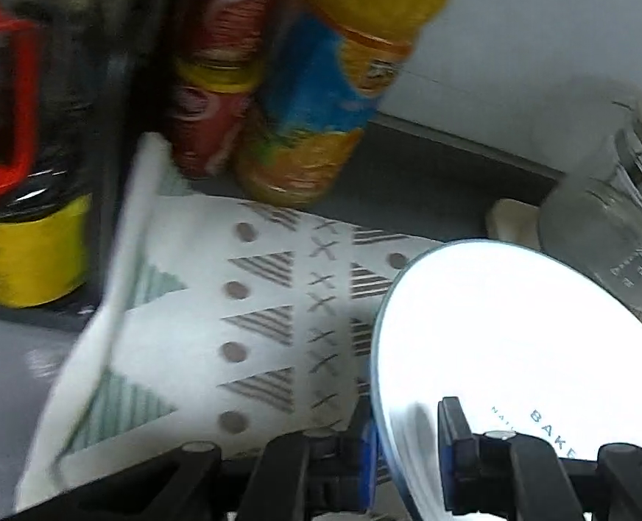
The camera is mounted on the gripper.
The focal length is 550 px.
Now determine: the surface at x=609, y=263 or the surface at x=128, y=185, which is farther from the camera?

the surface at x=609, y=263

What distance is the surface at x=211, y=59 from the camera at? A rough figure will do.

34 cm

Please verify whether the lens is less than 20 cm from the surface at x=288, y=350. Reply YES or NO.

NO

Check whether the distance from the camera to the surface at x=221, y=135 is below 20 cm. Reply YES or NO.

NO

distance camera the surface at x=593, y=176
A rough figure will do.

39 cm

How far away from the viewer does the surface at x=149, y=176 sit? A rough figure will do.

33 cm

